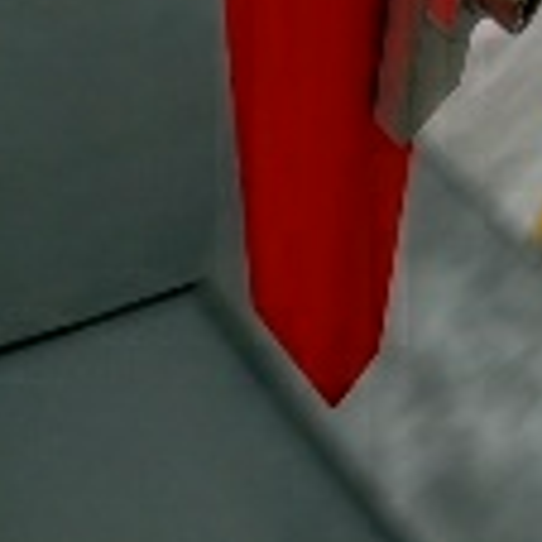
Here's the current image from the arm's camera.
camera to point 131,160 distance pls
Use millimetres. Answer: 564 mm
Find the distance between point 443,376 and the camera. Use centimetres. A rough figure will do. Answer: 58 cm
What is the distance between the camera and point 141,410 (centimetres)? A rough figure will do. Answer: 51 cm
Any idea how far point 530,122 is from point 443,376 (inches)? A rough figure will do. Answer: 9 in
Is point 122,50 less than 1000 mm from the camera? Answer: yes
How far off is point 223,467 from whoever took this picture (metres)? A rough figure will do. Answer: 0.52 m
